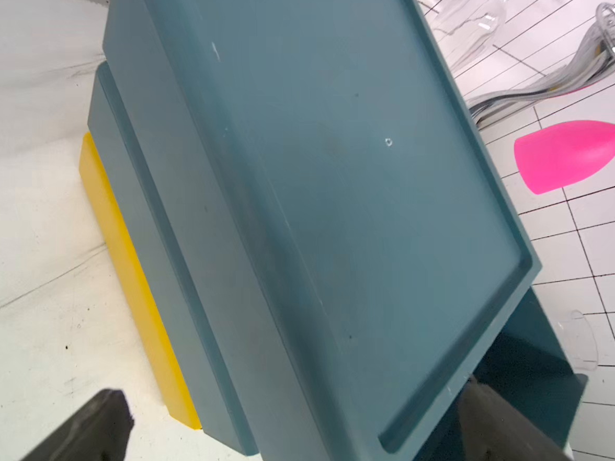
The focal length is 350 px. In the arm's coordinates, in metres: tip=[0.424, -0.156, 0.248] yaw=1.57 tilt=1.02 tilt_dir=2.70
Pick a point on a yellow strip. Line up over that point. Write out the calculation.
Yellow strip: pixel (177, 399)
Where the gripper would land: (110, 376)
Gap right in the picture ≈ 0.032 m
Gap up in the picture ≈ -0.012 m
Picture right, in the arm's axes = (cos(yaw), sin(yaw)) = (cos(1.57), sin(1.57)) = (0.001, 1.000)
Picture up, in the arm's axes = (-sin(yaw), cos(yaw)) = (-1.000, 0.001)
Move = gap right × picture right + gap up × picture up = 0.032 × (0.001, 1.000) + (-0.012) × (-1.000, 0.001) = (0.012, 0.032) m
Target = tip + move = (0.424, -0.156) + (0.012, 0.032) = (0.436, -0.124) m
Distance to move = √(0.012² + 0.032²) = 0.034 m
Lined up to begin with (within 0.02 m)? 0.034 ≥ 0.02, so no
